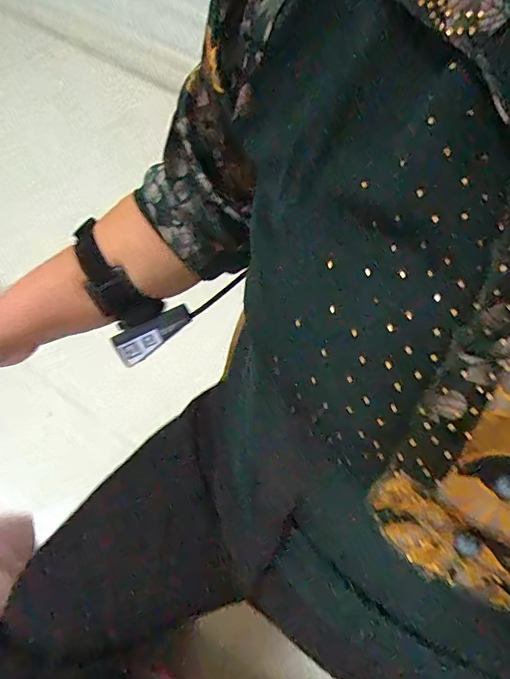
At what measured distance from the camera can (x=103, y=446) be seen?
1.125 meters

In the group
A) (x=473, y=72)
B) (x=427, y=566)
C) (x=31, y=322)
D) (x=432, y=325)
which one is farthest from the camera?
(x=31, y=322)

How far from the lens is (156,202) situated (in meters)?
0.345

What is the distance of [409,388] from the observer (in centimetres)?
16.2

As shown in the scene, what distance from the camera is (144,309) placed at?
1.313 ft

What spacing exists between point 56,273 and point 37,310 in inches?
1.29

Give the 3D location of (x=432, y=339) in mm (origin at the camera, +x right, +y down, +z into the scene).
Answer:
(61, 0, 157)

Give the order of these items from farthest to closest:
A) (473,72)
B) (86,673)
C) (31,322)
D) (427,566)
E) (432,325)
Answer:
(86,673) → (31,322) → (427,566) → (432,325) → (473,72)

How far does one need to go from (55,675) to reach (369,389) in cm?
46.2

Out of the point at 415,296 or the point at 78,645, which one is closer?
the point at 415,296

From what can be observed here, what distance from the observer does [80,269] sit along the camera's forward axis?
0.374 meters

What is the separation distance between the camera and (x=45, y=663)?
44.0 cm

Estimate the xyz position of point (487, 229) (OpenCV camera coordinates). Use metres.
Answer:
(0.072, -0.034, 0.142)

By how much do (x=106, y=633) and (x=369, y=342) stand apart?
17.61 inches

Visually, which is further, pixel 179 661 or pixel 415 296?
pixel 179 661

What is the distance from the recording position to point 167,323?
1.316ft

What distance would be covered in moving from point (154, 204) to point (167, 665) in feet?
1.416

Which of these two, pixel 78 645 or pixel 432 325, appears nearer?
pixel 432 325

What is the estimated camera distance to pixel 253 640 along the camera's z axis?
454 mm

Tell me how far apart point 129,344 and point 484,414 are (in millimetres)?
304

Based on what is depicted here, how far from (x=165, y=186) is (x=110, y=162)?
0.590 metres

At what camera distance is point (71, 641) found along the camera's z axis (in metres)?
0.449

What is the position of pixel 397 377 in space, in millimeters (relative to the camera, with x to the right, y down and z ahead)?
(50, 14, 163)
